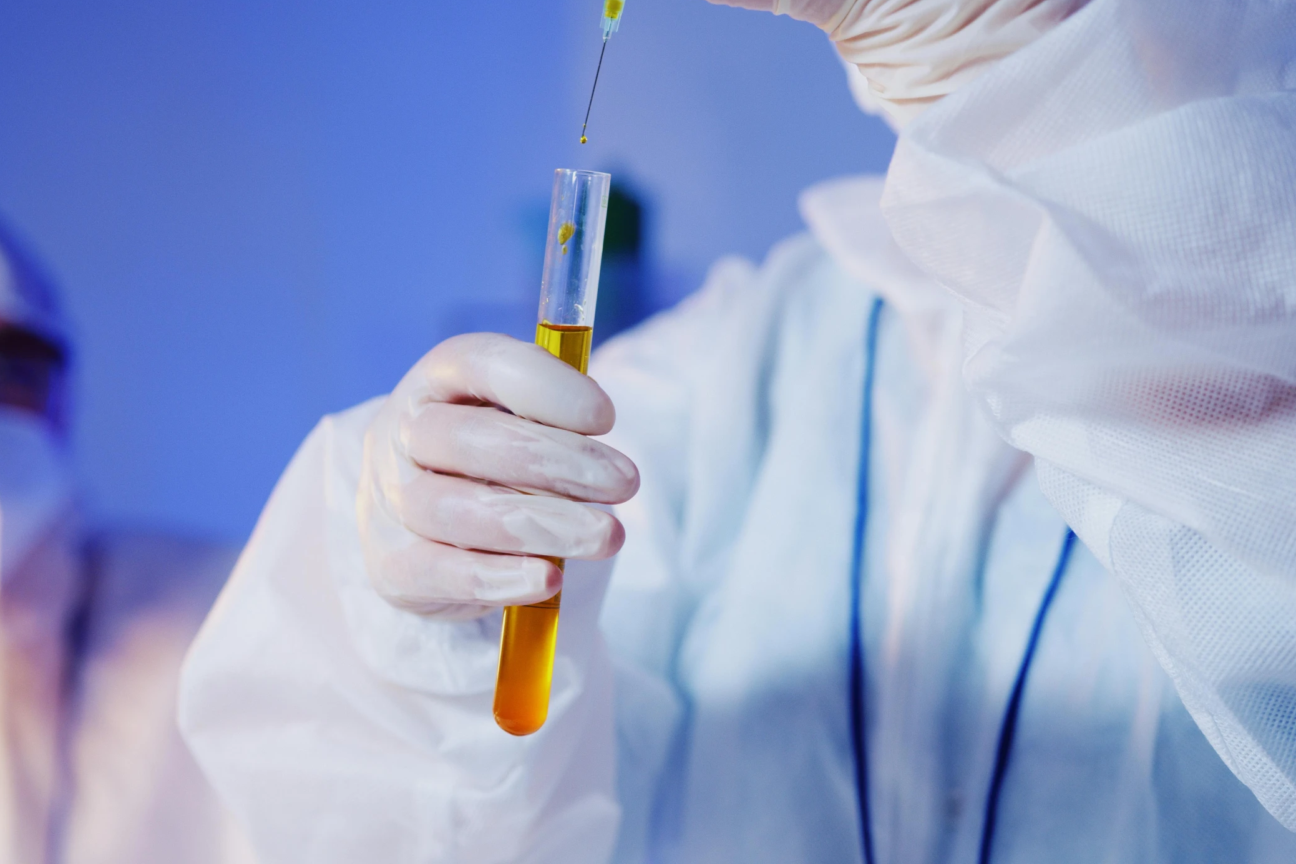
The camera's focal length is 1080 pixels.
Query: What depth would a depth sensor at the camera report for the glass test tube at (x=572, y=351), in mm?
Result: around 352mm
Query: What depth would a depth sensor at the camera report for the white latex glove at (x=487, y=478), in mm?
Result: around 352mm
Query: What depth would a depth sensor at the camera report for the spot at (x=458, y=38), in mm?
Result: around 666mm
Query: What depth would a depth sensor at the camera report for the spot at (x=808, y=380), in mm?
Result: around 540mm
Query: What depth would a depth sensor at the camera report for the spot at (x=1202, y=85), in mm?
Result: around 323mm
